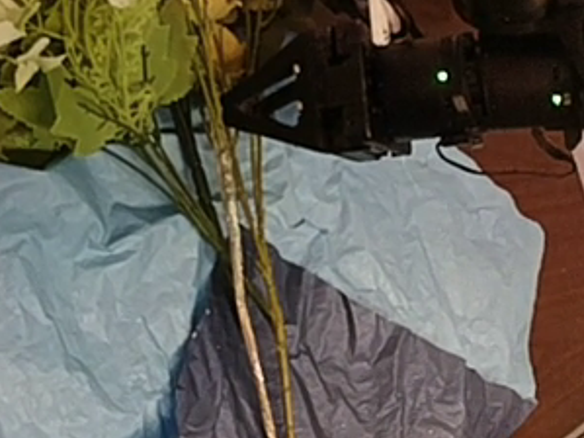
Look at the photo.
Prompt: What distance separates the point at (530, 212) from the camera in metres?
Response: 0.658 m

Prompt: depth check: the point at (57, 243) beyond the point at (254, 262)? Return a boolean.
Response: false

Prompt: From the camera's viewpoint, is the point at (540, 247) closer in than the point at (463, 372)? Return a boolean.
Response: false

Prompt: Are the camera and the point at (182, 290) separated by more than 0.3 m? Return a boolean.
Response: true

Prompt: Estimate depth: the point at (241, 69). [metres]
Response: 0.441 m

Prompt: how far between the point at (241, 69) and the point at (540, 247)
[metres]
Response: 0.373 m

Prompt: how far the point at (254, 262) from the point at (463, 372)
[metres]
Response: 0.183 m

